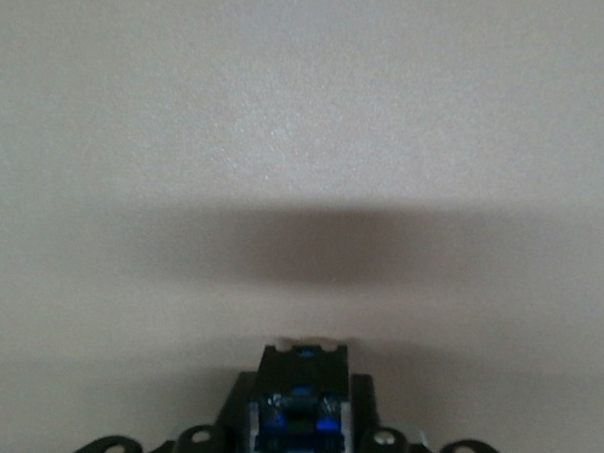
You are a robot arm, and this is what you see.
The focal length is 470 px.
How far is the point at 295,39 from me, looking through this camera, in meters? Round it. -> 0.17m
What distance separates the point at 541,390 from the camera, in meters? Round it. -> 0.17m
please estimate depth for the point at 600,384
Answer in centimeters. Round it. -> 17cm
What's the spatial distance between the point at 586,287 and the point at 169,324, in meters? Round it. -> 0.16m
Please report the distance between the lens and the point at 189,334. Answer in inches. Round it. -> 7in
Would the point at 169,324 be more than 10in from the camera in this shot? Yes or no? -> No
